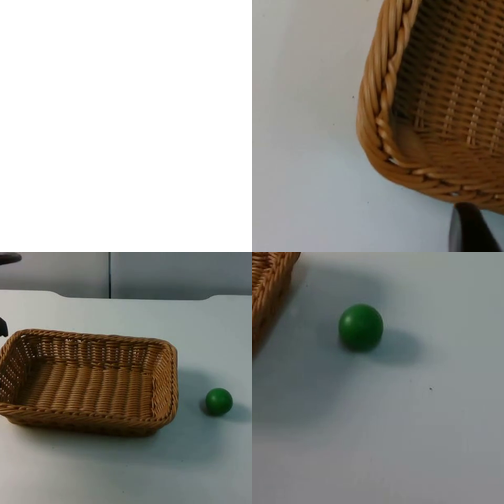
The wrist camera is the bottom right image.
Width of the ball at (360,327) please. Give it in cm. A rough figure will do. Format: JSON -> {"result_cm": 4}
